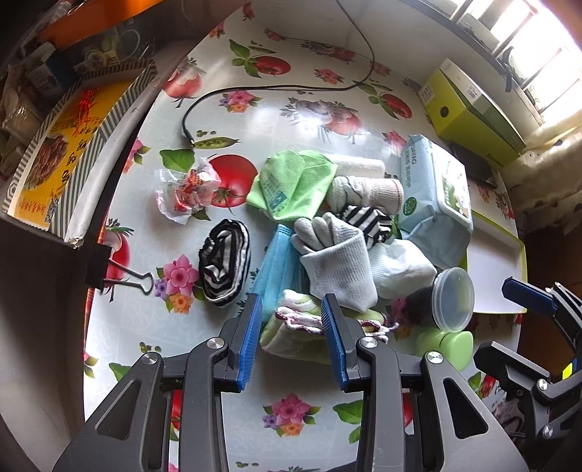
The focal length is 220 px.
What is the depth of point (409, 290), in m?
0.198
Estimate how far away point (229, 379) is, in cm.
6.6
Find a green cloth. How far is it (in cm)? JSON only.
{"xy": [291, 183], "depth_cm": 20.9}
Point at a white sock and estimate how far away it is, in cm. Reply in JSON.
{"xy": [400, 265], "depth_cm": 19.1}
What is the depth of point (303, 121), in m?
0.274
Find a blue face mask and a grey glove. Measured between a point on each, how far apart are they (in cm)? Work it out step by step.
Blue face mask: at (276, 269), depth ≈ 18.7 cm
Grey glove: at (335, 261), depth ≈ 16.8 cm
Offset in the image plane ≈ 4.6 cm
Depth offset = 18.7 - 16.8 = 1.9 cm
Total distance = sqrt(offset in the image plane^2 + depth offset^2) = sqrt(4.6^2 + 1.9^2) = 5.0 cm
